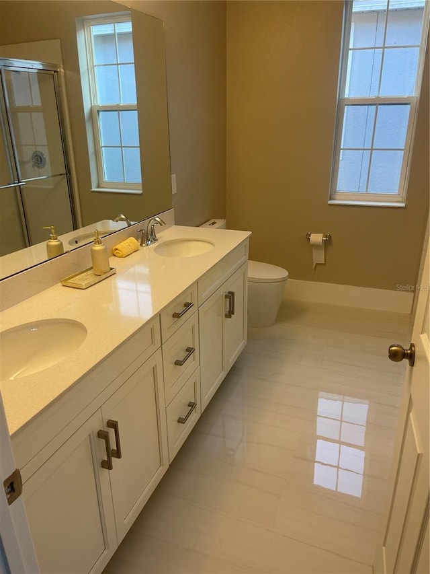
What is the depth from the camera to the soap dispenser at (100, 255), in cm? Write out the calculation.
Edges: (96, 230), (102, 275)
Physical size parallel to the image plane ≈ 19.3 cm
Apparent size = √((102 - 96)² + (275 - 230)²) = 45 px
Focal length ≈ 420 px
Depth = focal length × physical size / apparent size = 420 × 19.3 / 45 = 180.1 cm
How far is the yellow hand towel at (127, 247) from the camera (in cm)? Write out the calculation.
Edges: (114, 255), (138, 241)
Physical size parallel to the image plane ≈ 14.2 cm
Apparent size = √((138 - 114)² + (255 - 241)²) = 28 px
Depth = focal length × physical size / apparent size = 420 × 14.2 / 28 = 213.0 cm
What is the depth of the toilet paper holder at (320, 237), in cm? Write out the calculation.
Edges: (306, 238), (331, 238)
Physical size parallel to the image plane ≈ 20.9 cm
Apparent size = 331 - 306 = 25 px
Depth = focal length × physical size / apparent size = 420 × 20.9 / 25 = 351.1 cm
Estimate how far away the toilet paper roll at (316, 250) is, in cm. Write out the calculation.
Edges: (315, 233), (315, 268)
Physical size parallel to the image plane ≈ 29.6 cm
Apparent size = 268 - 233 = 35 px
Depth = focal length × physical size / apparent size = 420 × 29.6 / 35 = 355.2 cm
